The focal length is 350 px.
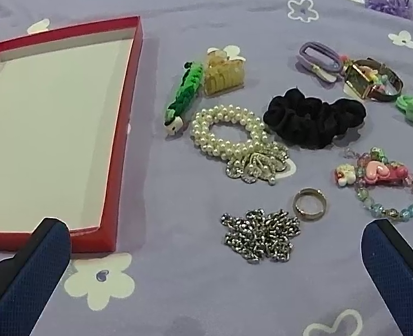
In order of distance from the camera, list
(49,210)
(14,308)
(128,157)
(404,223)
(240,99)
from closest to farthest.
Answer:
(14,308)
(404,223)
(49,210)
(128,157)
(240,99)

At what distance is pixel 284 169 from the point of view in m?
0.262

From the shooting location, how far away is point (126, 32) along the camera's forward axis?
1.288 feet

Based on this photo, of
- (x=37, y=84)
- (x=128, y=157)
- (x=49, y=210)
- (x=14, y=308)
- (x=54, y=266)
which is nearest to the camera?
(x=14, y=308)

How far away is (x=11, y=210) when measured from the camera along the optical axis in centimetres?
24.5

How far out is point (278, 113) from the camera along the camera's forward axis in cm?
28.3

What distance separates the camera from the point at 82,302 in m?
0.181

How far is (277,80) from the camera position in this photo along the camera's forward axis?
1.109 ft

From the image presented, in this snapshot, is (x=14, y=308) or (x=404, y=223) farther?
(x=404, y=223)

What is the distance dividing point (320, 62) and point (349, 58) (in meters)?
0.051

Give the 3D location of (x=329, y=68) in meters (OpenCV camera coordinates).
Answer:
(0.127, -0.101, 0.333)

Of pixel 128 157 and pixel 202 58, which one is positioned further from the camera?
pixel 202 58

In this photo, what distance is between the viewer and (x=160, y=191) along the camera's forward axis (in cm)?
25.0

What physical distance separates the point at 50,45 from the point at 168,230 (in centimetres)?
31.0

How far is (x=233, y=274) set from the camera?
0.205 m

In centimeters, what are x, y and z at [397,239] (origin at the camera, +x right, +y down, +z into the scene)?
(5.8, 2.3, 9.3)

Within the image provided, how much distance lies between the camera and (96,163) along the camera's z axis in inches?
10.64

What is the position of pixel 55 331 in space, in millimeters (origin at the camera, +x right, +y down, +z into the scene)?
(-85, 95, 170)

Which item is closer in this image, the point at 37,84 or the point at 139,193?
the point at 139,193

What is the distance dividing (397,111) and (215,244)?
0.223 meters

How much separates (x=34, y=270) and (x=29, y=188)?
0.641 ft

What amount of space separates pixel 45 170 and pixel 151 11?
26.9 centimetres

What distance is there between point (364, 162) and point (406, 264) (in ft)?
0.605
